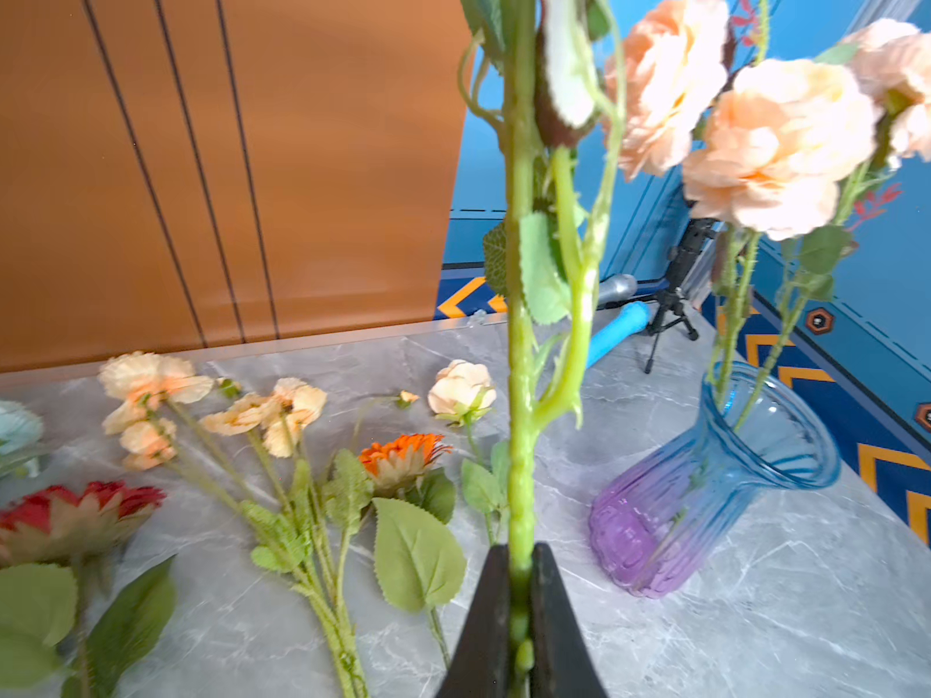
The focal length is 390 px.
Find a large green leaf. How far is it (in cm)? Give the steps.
Position in the image: (419, 558)
Edges: (374, 555), (462, 554)
Apparent size = sqrt((462 - 374)**2 + (555 - 554)**2) = 88 px
Real size ~ 7.3 cm
Distance = focal length * real size / apparent size = 390 * 7.3 / 88 = 32.4 cm
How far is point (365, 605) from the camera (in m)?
0.32
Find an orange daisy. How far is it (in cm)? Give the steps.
Position in the image: (400, 461)
Edges: (398, 438), (416, 478)
Apparent size = sqrt((416 - 398)**2 + (478 - 438)**2) = 44 px
Real size ~ 3.9 cm
Distance = focal length * real size / apparent size = 390 * 3.9 / 44 = 34.6 cm
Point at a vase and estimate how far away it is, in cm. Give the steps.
Position in the image: (660, 519)
Edges: (593, 550), (807, 405)
Apparent size = sqrt((807 - 593)**2 + (550 - 405)**2) = 258 px
Real size ~ 22.6 cm
Distance = focal length * real size / apparent size = 390 * 22.6 / 258 = 34.2 cm
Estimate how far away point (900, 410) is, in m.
0.61
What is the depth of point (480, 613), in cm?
6.7
